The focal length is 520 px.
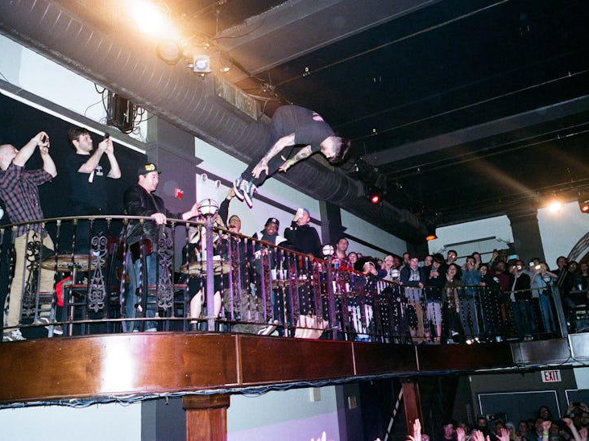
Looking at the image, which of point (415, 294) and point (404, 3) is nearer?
point (404, 3)

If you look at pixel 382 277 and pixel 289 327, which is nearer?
pixel 289 327

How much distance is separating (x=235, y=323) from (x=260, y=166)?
6.23ft

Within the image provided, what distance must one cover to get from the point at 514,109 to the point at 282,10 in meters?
5.21

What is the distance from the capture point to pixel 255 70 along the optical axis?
7.33 meters

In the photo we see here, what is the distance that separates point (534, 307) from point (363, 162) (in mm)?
4154

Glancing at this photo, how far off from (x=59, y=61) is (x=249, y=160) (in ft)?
11.1

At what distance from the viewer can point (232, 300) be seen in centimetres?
466

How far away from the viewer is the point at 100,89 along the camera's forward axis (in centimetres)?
632

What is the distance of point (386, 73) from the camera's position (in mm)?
7787

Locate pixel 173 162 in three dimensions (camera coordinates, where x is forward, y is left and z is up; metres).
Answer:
(6.87, 1.60, 0.76)

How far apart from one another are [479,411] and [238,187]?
37.7ft

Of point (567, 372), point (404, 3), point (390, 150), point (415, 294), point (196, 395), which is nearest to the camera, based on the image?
point (196, 395)

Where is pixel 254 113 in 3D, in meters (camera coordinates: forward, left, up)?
(7.61, 0.59, 1.57)

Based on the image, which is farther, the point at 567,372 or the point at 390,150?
the point at 567,372

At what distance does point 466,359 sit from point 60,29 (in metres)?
7.77

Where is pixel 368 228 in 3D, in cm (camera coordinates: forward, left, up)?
(1270, -182, -19)

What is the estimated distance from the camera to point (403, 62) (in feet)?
24.7

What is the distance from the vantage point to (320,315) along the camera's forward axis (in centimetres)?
593

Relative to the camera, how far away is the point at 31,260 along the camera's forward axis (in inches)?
176

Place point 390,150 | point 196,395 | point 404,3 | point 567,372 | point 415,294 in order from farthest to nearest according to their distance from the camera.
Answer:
point 567,372, point 390,150, point 415,294, point 404,3, point 196,395

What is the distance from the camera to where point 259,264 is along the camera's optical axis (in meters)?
5.81

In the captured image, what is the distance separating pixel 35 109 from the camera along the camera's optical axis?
18.4 feet
